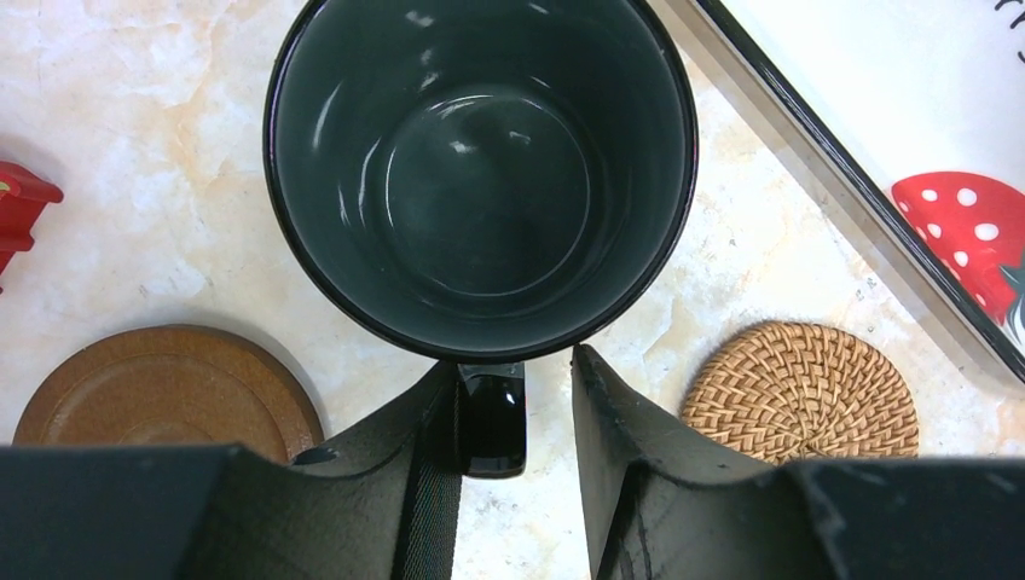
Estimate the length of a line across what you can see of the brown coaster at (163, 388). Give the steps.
Physical span ≈ 9.2 cm
Edge pixels: (44, 380), (308, 398)
Apparent span = √((308 - 44)² + (398 - 380)²) = 265 px
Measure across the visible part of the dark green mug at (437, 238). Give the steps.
Physical span ≈ 8.2 cm
Edge pixels: (287, 238), (677, 238)
Apparent span = 677 - 287 = 390 px
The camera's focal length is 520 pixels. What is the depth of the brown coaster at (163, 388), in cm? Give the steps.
Distance from the camera = focal length × physical span / apparent span = 520 × 9.2 / 265 = 18.1 cm
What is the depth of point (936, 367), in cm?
21.5
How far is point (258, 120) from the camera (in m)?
0.196
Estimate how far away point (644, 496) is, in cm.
6.2
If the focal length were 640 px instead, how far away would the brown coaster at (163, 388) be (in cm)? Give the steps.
Distance from the camera = focal length × physical span / apparent span = 640 × 9.2 / 265 = 22.2 cm
